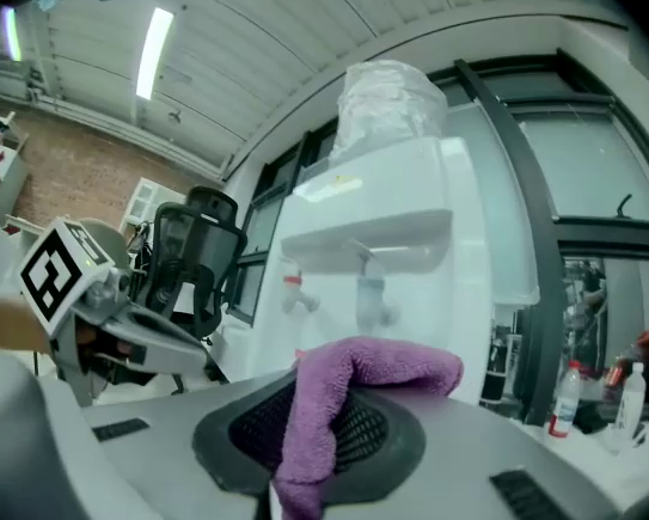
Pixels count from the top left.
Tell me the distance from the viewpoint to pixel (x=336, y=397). Roughly 0.06 metres
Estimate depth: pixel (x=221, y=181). Roughly 2.87 metres
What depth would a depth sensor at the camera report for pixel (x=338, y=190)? Roughly 0.23 metres
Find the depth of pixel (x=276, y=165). Roughly 2.48 metres
